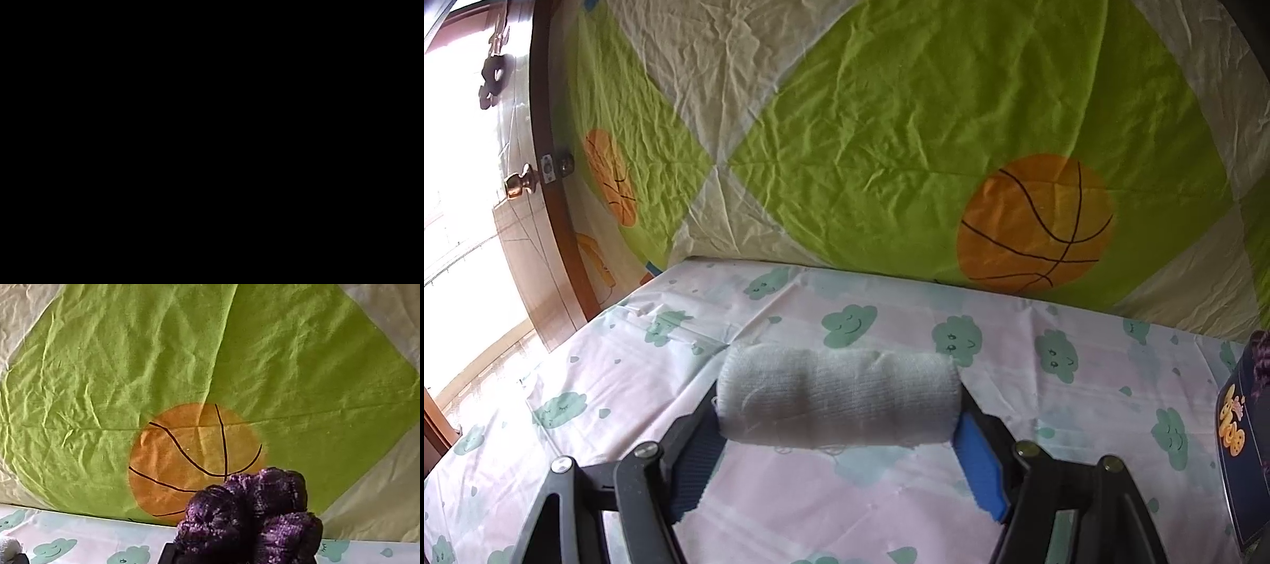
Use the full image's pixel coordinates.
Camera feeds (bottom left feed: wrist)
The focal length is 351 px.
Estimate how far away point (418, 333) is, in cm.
28.0
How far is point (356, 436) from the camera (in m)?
0.327
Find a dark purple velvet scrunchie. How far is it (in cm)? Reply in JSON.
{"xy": [251, 552], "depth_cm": 10.8}
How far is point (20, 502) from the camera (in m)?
0.435
